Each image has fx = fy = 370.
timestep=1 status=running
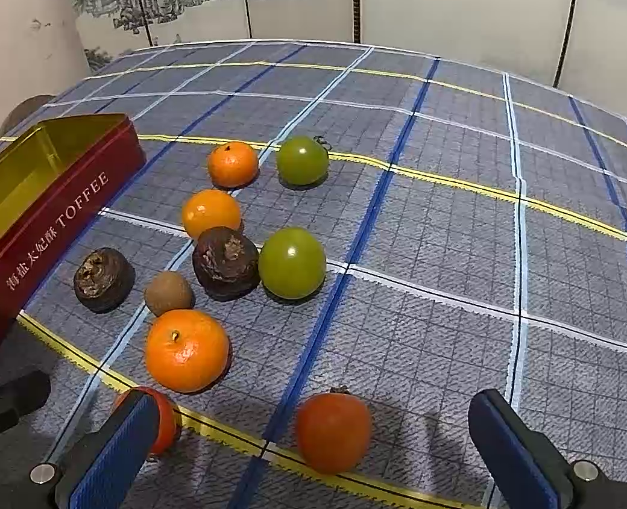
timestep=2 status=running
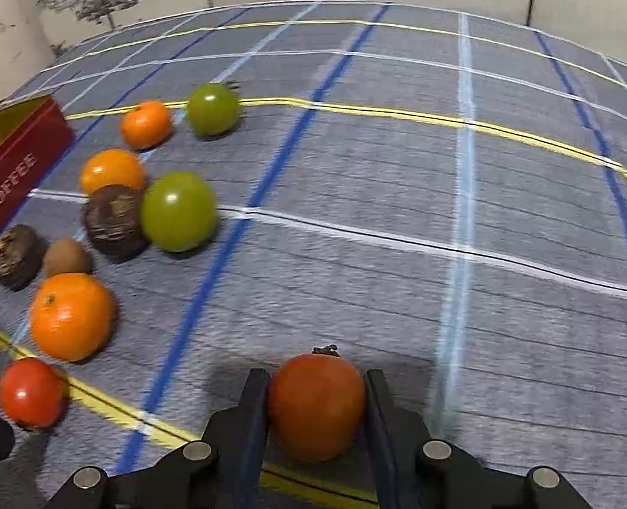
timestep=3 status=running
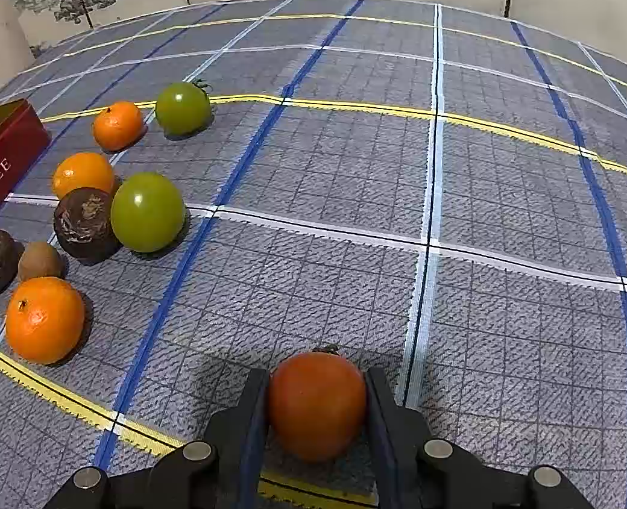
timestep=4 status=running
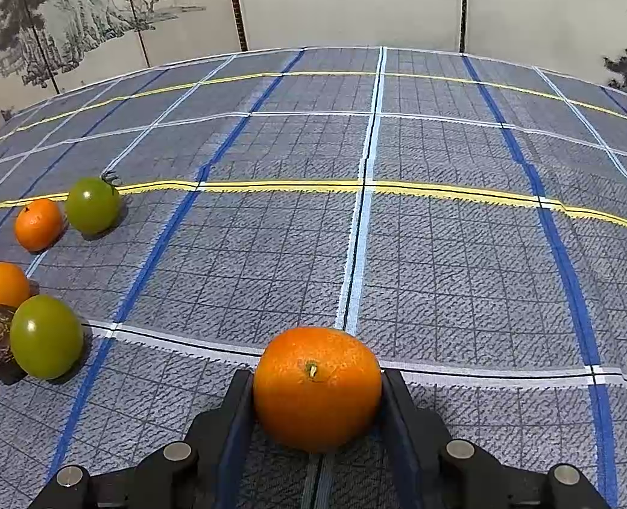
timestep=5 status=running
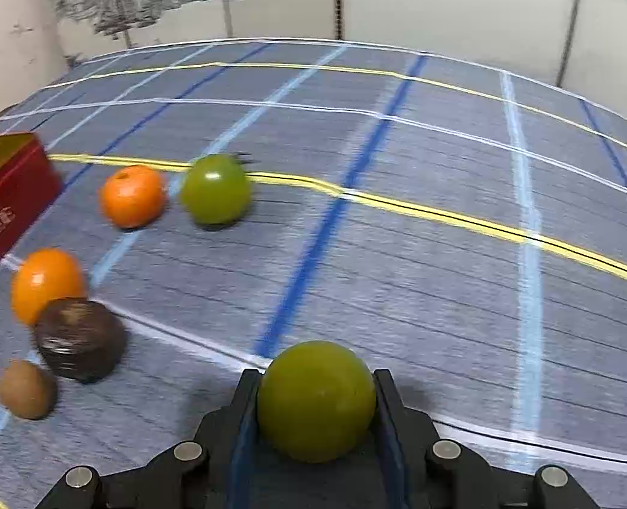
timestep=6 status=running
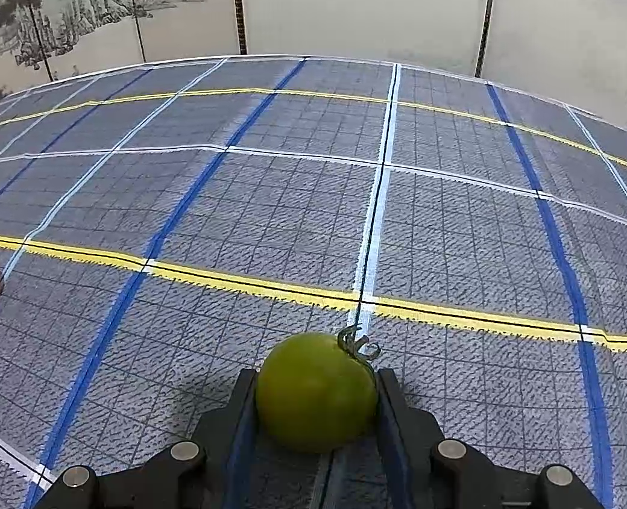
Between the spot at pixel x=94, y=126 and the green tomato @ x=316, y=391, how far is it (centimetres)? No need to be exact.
34 cm

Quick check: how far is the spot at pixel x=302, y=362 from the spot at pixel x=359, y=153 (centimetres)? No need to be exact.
17 cm

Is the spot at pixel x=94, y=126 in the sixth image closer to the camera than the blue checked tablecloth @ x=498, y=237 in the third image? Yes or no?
no

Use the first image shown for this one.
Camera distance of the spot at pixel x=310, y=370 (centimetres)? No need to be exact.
17 cm

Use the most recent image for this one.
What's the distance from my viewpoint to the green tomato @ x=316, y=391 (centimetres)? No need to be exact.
9 cm

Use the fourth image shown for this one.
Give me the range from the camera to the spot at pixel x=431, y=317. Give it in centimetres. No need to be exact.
14 cm

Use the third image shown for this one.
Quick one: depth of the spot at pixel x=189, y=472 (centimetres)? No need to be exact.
7 cm

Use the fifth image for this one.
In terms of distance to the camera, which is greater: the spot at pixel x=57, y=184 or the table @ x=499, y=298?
the spot at pixel x=57, y=184

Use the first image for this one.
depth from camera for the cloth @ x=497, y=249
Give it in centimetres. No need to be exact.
22 cm

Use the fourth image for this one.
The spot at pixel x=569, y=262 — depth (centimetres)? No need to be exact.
15 cm

